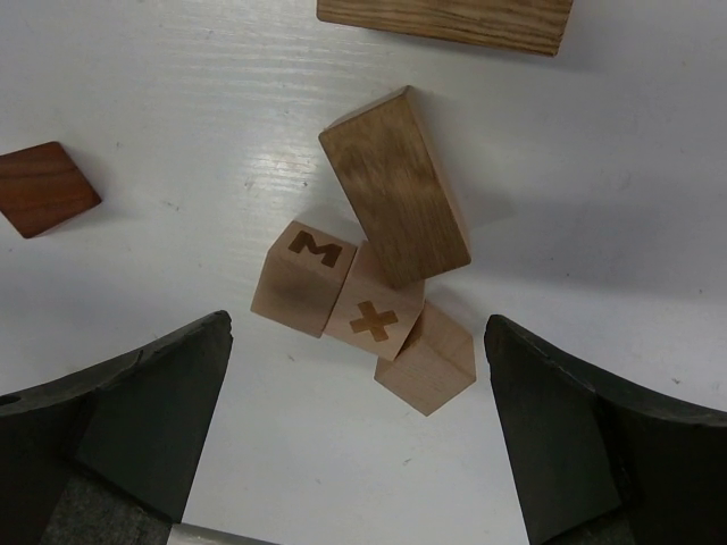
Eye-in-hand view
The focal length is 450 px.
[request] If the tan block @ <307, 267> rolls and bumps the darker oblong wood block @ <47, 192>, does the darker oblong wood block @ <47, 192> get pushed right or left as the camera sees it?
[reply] left
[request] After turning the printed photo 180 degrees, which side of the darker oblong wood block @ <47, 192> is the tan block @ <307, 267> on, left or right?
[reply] left
